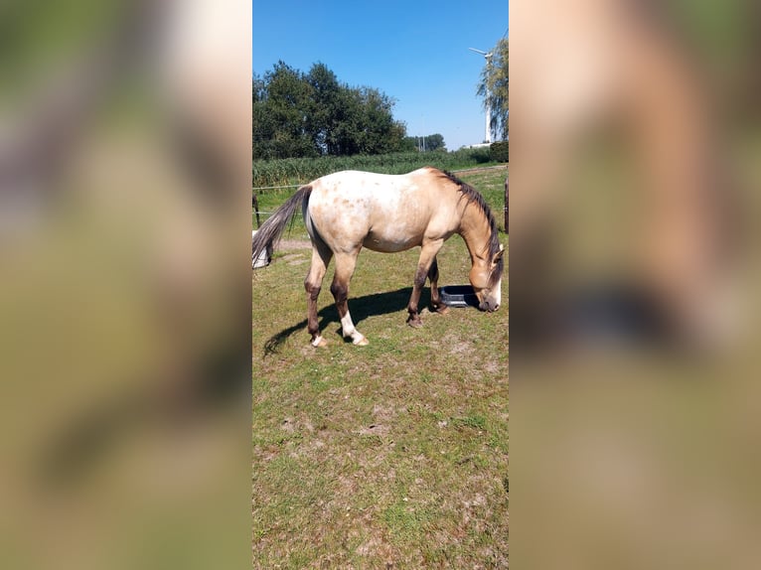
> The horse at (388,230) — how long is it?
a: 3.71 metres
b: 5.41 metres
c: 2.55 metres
c
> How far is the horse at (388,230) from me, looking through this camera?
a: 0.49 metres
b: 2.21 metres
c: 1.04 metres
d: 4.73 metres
d
